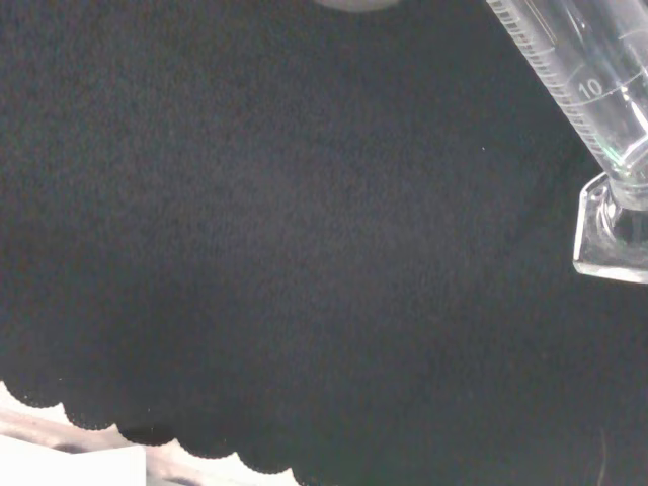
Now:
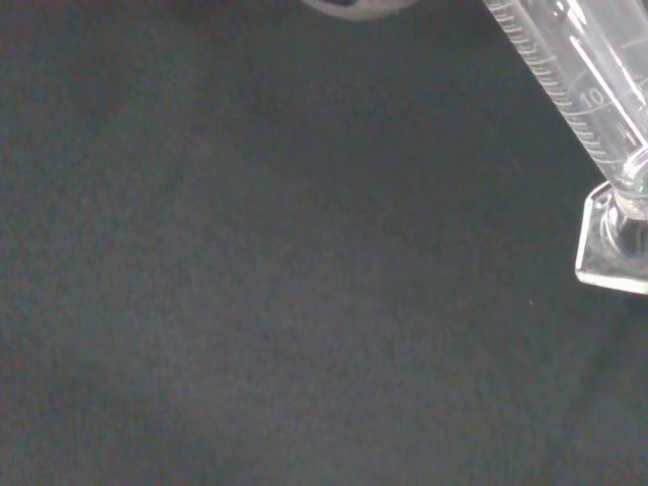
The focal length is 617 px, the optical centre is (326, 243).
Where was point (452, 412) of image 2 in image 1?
[402, 251]
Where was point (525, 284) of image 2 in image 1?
[481, 129]
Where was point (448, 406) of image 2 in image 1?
[399, 246]
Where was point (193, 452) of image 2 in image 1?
[151, 302]
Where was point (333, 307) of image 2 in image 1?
[290, 158]
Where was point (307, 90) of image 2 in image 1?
out of view
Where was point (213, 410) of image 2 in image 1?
[167, 263]
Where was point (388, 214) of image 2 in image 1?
[348, 58]
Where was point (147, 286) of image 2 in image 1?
[80, 140]
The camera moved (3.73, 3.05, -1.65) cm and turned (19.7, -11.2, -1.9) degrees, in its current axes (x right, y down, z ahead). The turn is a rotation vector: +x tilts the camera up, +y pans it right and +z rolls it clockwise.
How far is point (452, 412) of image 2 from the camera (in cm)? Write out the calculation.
Match in image 1: (402, 251)
Lens distortion: small
Without the rotation = (402, 251) rotated by (-19.7, 11.2, 1.9) degrees = (536, 485)
Shift in x = 536 − 452 = 84 px
Pixels from centre = 536 − 326 = 210 px
Depth = (focal length × move right − pixels from centre × move ahead) ÷ shift = (617 × 3.73 − 210 × (-1.65)) ÷ 84 = (2301.41 − (-346.5)) ÷ 84 = 2647.91 ÷ 84 = 31.5 cm
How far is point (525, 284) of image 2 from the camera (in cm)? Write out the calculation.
Match in image 1: (481, 129)
Lens distortion: small
Without the rotation = (481, 129) rotated by (-19.7, 11.2, 1.9) degrees = (619, 351)
Shift in x = 619 − 525 = 94 px
Pixels from centre = 619 − 326 = 293 px
Depth = (focal length × move right − pixels from centre × move ahead) ÷ shift = (617 × 3.73 − 293 × (-1.65)) ÷ 94 = (2301.41 − (-483.45)) ÷ 94 = 2784.86 ÷ 94 = 29.6 cm
